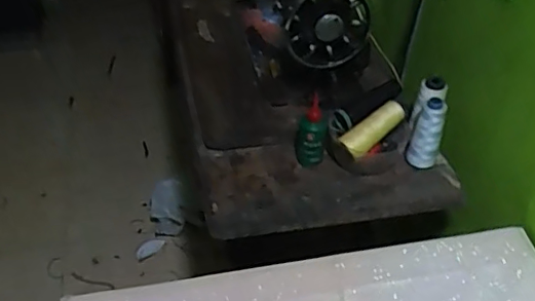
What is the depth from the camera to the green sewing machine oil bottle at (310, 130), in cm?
87.6
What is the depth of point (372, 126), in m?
0.864
